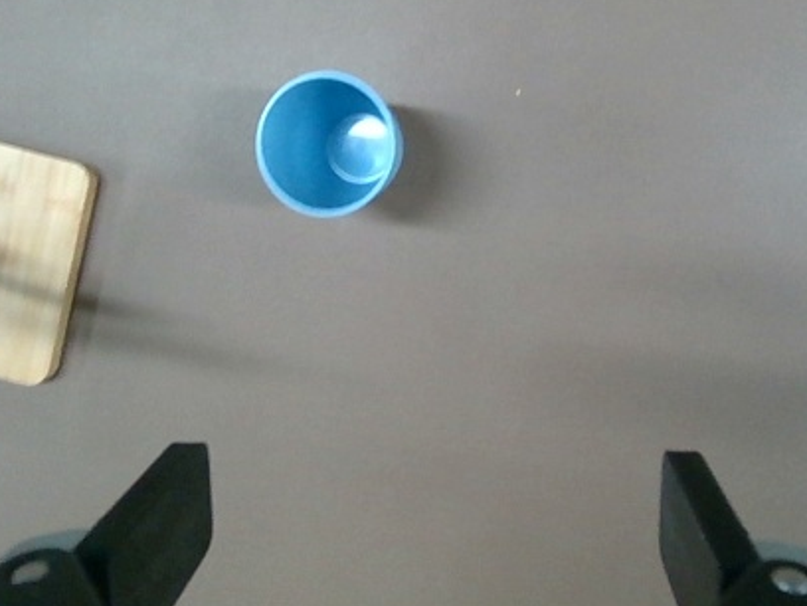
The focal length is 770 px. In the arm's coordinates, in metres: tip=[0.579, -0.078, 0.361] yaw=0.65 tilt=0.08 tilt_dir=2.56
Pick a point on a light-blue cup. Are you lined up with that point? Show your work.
Light-blue cup: at (327, 139)
Going straight down, the gripper lands at: (486, 288)
Offset right in the picture ≈ -0.101 m
Offset up in the picture ≈ 0.102 m
Picture right, in the arm's axes = (cos(yaw), sin(yaw)) = (cos(0.65), sin(0.65)) = (0.796, 0.605)
Picture up, in the arm's axes = (-sin(yaw), cos(yaw)) = (-0.605, 0.796)
Move = offset right × picture right + offset up × picture up = -0.101 × (0.796, 0.605) + 0.102 × (-0.605, 0.796) = (-0.142, 0.020) m
New position = tip + move = (0.579, -0.078) + (-0.142, 0.020) = (0.437, -0.058) m
Distance to move = √((-0.142)² + 0.020²) = 0.143 m
Lined up (within 0.02 m)? 0.143 ≥ 0.02, so no
